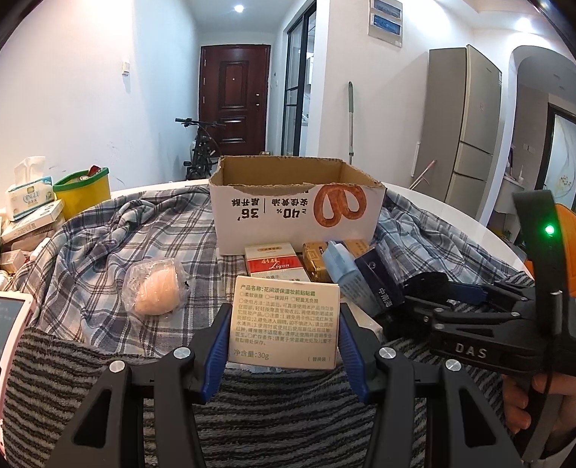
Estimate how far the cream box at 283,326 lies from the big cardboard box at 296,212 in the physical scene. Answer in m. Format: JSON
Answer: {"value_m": 0.184}
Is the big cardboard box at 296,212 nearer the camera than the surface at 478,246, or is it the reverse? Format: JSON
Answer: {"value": "big cardboard box at 296,212"}
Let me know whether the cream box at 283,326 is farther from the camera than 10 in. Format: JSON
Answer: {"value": false}
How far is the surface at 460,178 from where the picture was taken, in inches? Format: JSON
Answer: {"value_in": 53.2}
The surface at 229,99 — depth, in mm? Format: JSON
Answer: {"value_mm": 3431}
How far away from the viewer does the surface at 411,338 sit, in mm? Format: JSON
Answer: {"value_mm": 153}
